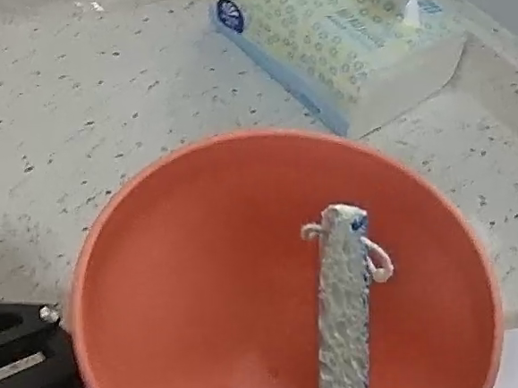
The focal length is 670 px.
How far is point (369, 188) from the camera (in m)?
0.243
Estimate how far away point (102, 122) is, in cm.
33.6
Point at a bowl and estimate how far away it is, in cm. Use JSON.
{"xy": [195, 282], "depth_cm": 24.6}
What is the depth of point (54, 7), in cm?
37.6
